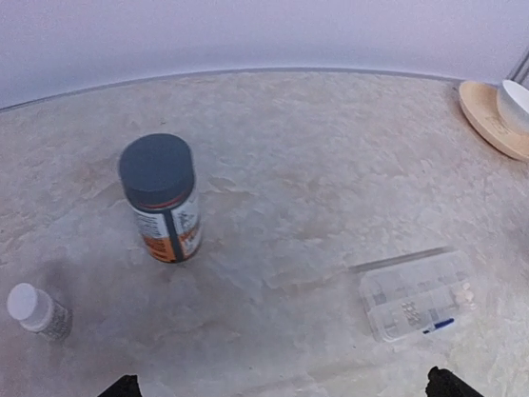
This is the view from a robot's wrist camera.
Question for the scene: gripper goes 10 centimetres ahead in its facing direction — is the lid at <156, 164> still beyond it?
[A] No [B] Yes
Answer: B
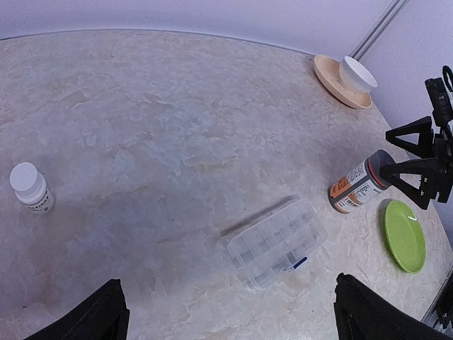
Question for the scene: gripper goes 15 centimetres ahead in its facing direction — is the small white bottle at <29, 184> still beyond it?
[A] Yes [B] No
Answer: B
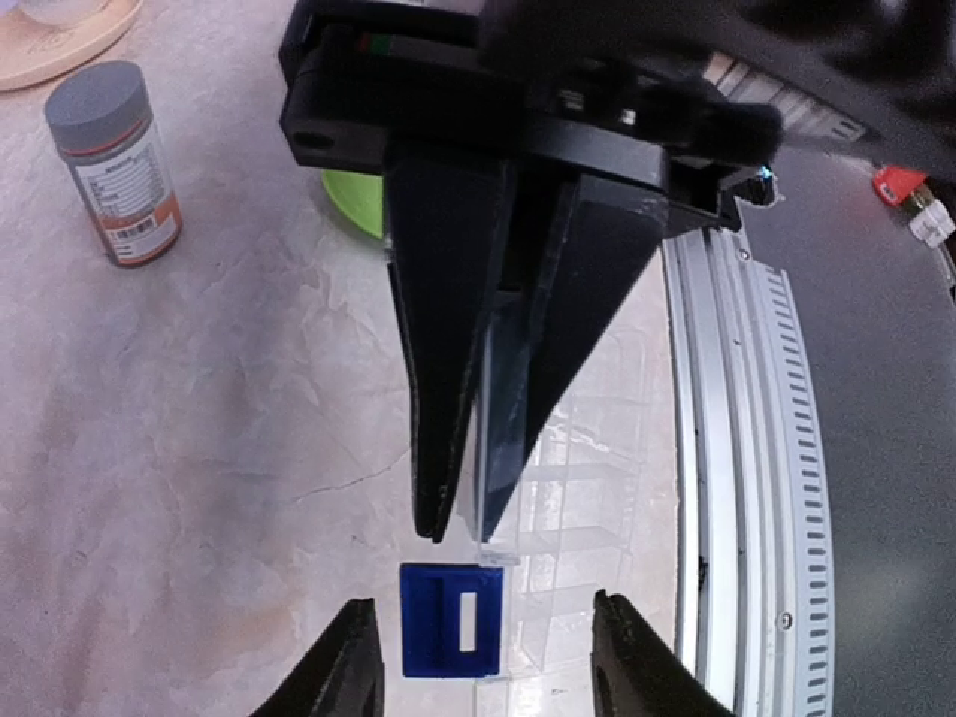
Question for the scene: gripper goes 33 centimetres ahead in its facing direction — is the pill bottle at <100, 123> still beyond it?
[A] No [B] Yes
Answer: A
